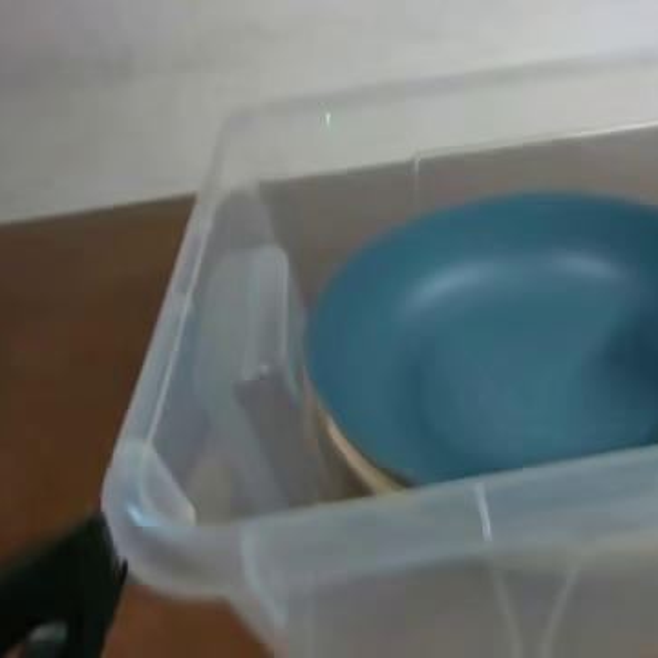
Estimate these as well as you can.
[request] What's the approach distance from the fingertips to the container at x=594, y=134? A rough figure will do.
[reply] The container at x=594, y=134 lies ahead of the gripper tips, along the gripper axis, by 286 mm.
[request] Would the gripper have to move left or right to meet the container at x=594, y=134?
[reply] To reach the container at x=594, y=134, the hand has to go right.
